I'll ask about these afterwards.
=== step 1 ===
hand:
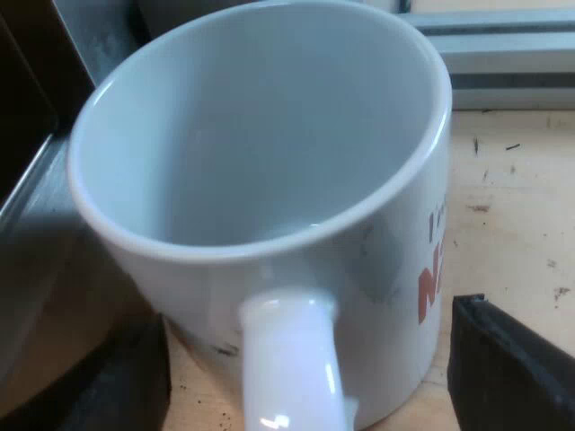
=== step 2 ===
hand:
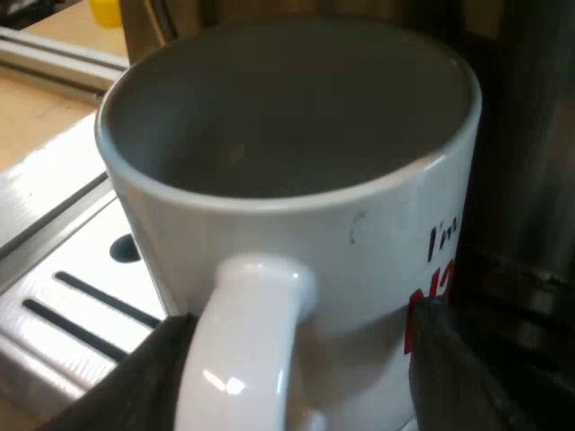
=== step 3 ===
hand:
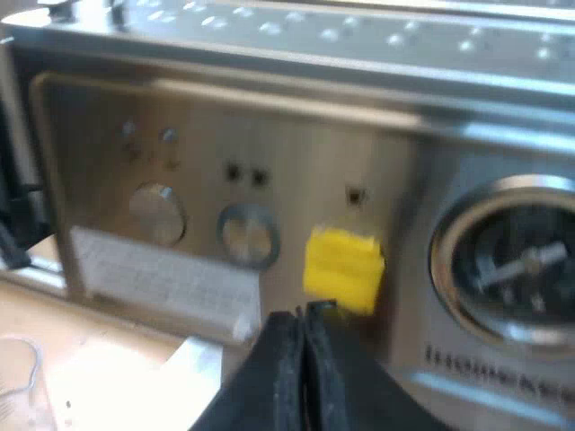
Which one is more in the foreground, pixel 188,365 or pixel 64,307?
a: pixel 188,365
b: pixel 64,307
a
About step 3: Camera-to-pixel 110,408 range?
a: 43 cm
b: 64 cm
a
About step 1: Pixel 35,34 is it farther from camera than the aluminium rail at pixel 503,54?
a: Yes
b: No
b
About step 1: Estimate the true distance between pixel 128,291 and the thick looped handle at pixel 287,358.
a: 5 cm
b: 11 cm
b
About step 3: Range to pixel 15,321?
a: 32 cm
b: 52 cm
b
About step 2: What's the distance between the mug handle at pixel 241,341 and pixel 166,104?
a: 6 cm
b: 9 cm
b
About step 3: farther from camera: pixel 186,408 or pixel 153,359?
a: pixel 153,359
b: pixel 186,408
a
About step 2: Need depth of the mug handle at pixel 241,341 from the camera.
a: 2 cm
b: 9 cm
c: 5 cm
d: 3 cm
b
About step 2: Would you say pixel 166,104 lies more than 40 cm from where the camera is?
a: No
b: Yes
a
